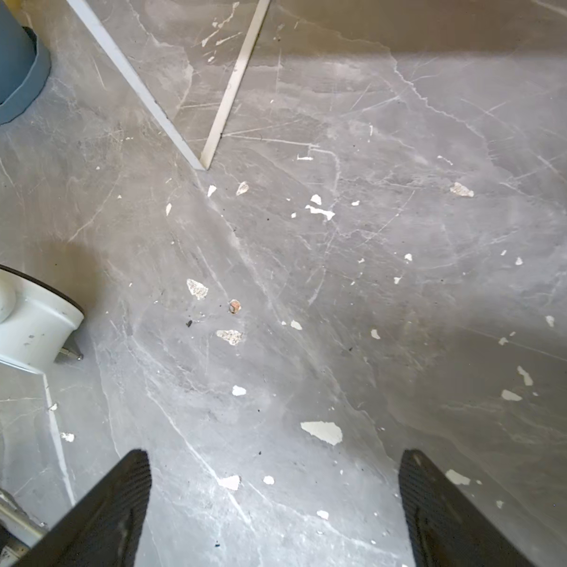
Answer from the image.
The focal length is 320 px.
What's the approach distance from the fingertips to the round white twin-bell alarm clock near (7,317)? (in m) 0.11 meters
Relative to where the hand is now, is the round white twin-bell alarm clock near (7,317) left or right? left
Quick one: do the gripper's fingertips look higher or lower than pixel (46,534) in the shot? higher
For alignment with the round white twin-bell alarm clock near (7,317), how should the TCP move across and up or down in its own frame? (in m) left: 0.17 meters and down: 0.02 meters
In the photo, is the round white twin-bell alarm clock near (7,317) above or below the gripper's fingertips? above
